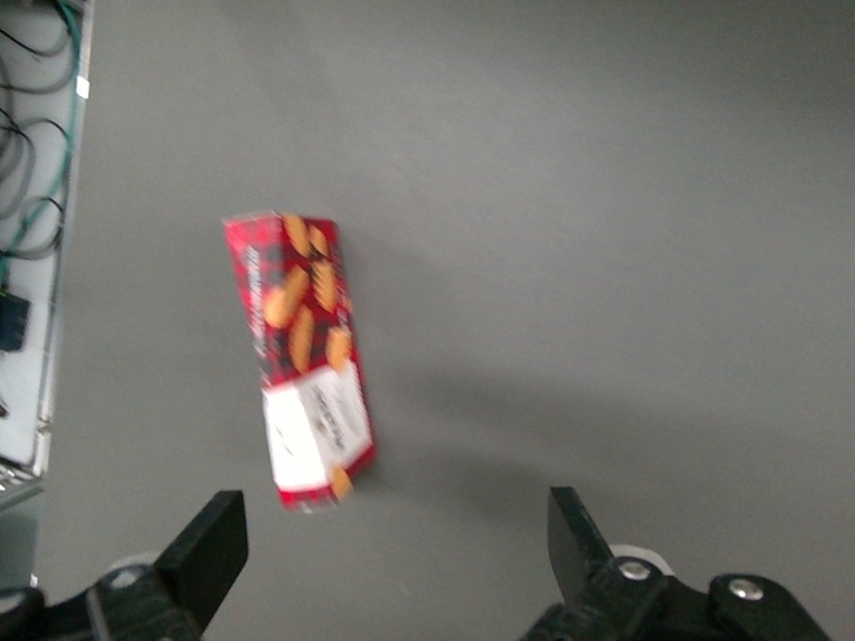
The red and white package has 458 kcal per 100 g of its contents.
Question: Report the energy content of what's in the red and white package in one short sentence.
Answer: Its contents have 458 kcal per 100 g.

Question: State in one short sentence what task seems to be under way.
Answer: The gripper seems to be approaching a red and white snack package, perhaps to pick it up.

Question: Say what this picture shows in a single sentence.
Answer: A red and white package with pictures of golden-brown biscuits lies on a plain grey surface in front of two black gripper fingers, with cables at the left edge.

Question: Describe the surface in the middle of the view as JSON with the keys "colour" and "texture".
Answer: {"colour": "grey", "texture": "smooth"}

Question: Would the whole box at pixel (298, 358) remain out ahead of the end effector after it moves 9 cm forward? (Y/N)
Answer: Y

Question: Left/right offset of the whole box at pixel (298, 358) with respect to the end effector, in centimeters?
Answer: 8.5 left

